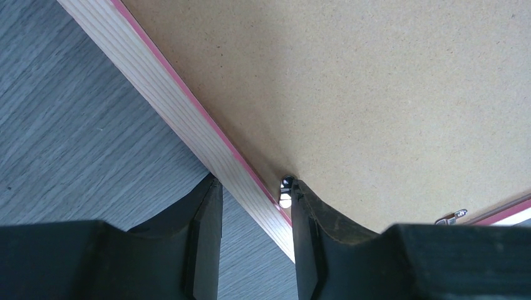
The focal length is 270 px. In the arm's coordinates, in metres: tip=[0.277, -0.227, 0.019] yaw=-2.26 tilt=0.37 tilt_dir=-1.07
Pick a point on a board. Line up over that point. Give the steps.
Board: pixel (452, 216)
Where the gripper would land: (259, 183)
Offset right in the image ~ 0.152 m
Offset up in the image ~ -0.057 m
Image right, in the arm's axes = (cos(yaw), sin(yaw)) = (cos(-2.26), sin(-2.26)) = (-0.636, -0.772)
Image up, in the arm's axes = (-sin(yaw), cos(yaw)) = (0.772, -0.636)
Move = offset right * image right + offset up * image up = 0.152 * (-0.636, -0.772) + (-0.057) * (0.772, -0.636) = (-0.141, -0.081) m
Target = tip + move = (0.277, -0.227) + (-0.141, -0.081) = (0.136, -0.308) m
Length of the move = sqrt((-0.141)**2 + (-0.081)**2) = 0.163 m
Already lined up (within 0.02 m)? 0.163 >= 0.02, so no
